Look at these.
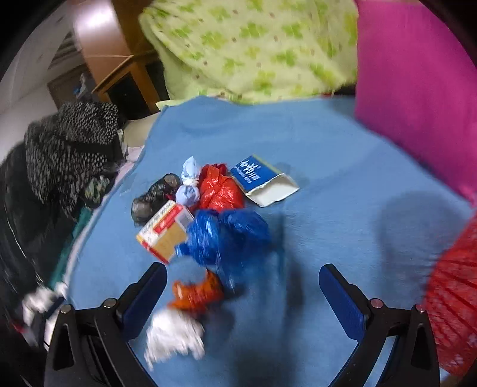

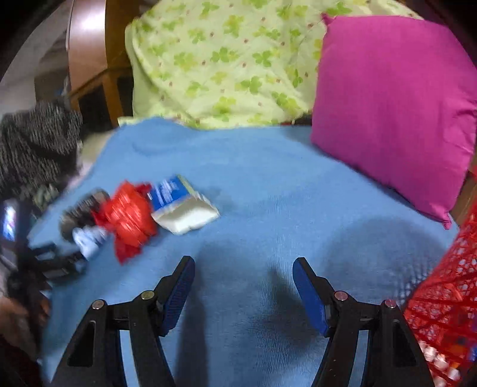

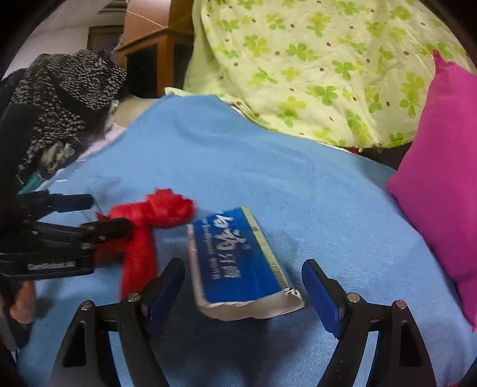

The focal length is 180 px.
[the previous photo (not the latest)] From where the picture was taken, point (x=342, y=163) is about 0.31 m away.
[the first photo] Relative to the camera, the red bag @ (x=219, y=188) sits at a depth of 0.24 m.
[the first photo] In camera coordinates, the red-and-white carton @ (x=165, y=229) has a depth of 0.23 m.
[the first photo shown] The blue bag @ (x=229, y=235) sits 0.19 m from the camera.
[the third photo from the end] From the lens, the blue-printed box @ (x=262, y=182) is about 0.23 m away.
